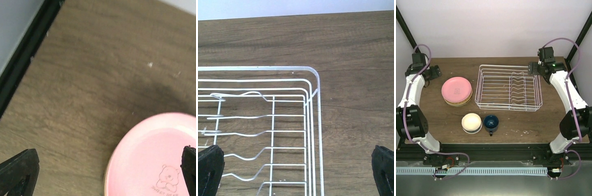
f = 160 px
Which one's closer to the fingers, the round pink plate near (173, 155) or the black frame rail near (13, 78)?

The answer is the round pink plate.

